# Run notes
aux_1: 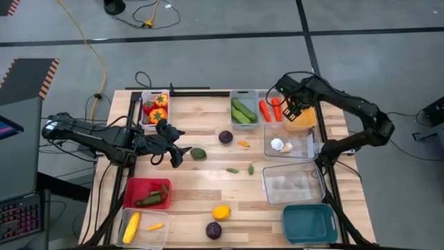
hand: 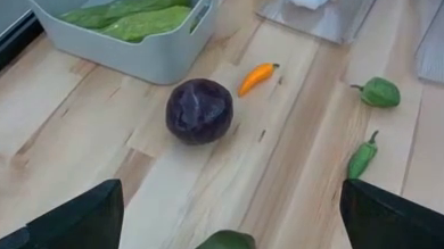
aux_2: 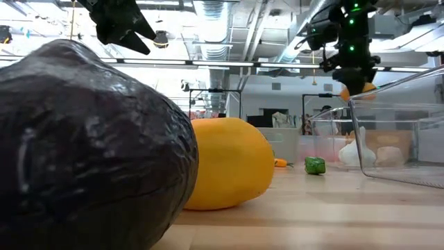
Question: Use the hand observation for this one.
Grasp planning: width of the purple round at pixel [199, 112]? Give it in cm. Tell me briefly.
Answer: Looks like 6.3 cm.

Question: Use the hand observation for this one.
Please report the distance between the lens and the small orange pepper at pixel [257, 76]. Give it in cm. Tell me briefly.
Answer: Close to 40.5 cm.

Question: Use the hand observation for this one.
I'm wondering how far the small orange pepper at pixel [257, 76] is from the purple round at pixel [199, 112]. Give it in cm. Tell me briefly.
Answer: Around 10.7 cm, point to point.

